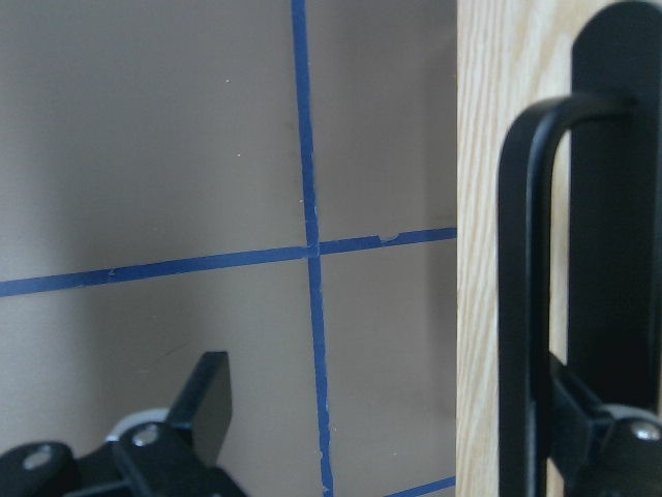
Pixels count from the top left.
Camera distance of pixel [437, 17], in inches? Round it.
Looks like 14 inches.
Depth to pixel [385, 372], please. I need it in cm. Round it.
The depth is 40 centimeters.
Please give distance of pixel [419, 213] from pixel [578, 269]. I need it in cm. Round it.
About 23 centimeters.
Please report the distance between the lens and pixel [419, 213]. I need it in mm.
Around 376 millimeters.
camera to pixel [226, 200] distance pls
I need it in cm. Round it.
I'd estimate 33 centimeters.
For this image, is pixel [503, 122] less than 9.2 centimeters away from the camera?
no
